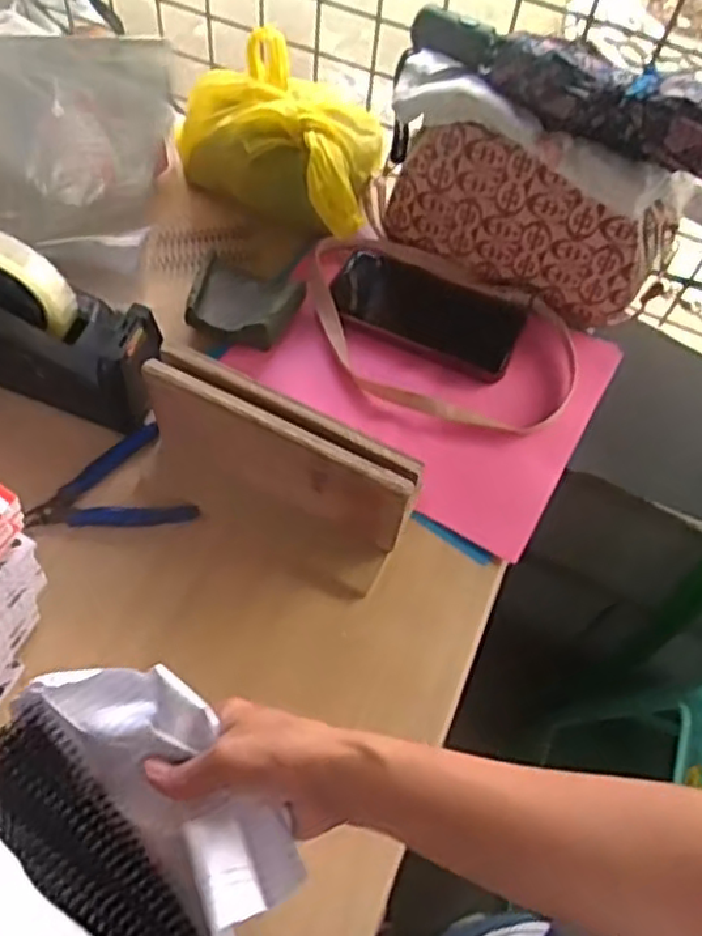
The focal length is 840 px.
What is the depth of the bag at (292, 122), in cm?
74.3
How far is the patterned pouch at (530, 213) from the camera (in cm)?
68.0
